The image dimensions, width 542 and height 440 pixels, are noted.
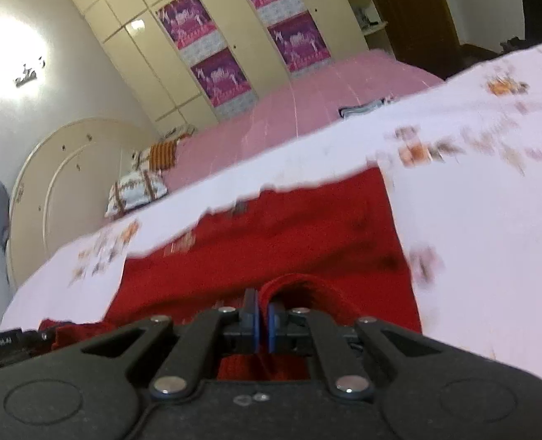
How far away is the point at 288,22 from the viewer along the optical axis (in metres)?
2.23

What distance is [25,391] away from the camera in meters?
0.04

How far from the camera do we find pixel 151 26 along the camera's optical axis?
2.19 m

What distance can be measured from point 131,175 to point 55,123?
724 mm

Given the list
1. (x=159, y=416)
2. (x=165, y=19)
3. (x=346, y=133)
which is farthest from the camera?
(x=165, y=19)

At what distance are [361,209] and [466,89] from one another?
1.177ft

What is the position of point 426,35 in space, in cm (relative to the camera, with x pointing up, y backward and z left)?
(197.5, -255.0, -166.8)

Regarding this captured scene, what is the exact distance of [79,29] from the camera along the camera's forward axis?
6.473 feet

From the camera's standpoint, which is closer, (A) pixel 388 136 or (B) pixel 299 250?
(B) pixel 299 250

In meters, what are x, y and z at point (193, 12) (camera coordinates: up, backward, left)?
(1.782, -2.145, 0.647)

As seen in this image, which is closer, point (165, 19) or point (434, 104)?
point (434, 104)

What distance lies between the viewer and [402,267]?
0.895 feet

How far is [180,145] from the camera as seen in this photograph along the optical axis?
2378 millimetres

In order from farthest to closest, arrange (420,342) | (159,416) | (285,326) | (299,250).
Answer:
(299,250) > (285,326) > (420,342) > (159,416)

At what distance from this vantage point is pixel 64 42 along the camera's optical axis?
178.8 centimetres

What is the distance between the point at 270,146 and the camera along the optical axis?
1283 millimetres

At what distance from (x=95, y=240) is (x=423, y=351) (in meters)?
0.88

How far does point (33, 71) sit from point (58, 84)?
27.1 centimetres

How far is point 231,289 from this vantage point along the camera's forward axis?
0.34 m

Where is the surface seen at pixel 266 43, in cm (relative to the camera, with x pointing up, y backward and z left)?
(151.8, -234.9, 3.6)

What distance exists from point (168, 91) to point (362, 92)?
200.1 centimetres

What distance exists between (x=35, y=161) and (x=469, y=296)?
6.298 feet

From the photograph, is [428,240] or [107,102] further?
[107,102]
